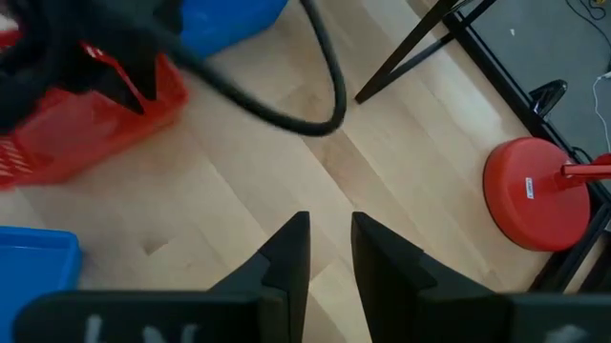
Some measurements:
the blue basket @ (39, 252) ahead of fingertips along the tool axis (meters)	0.118
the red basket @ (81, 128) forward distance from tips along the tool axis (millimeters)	184
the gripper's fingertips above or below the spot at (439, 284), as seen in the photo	above
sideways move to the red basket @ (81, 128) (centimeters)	21.8 to the left
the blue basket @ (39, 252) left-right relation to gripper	left
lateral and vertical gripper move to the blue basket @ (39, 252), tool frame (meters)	0.231 to the left, 0.096 down
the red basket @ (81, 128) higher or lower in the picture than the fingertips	higher
